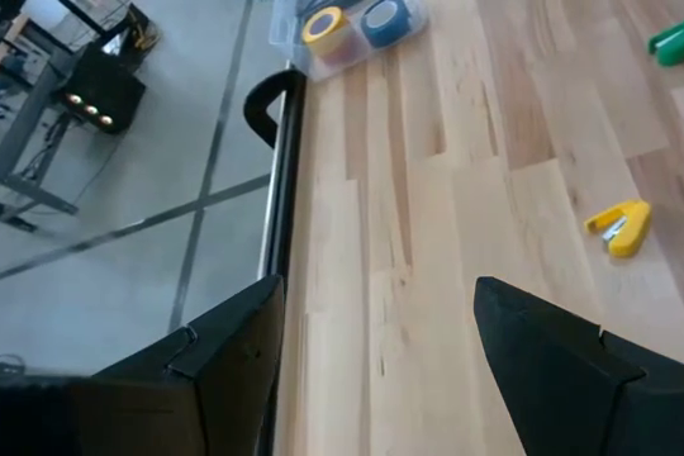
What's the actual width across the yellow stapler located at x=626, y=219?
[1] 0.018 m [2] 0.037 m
2
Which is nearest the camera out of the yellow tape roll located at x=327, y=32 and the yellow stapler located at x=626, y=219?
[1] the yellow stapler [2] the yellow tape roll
1
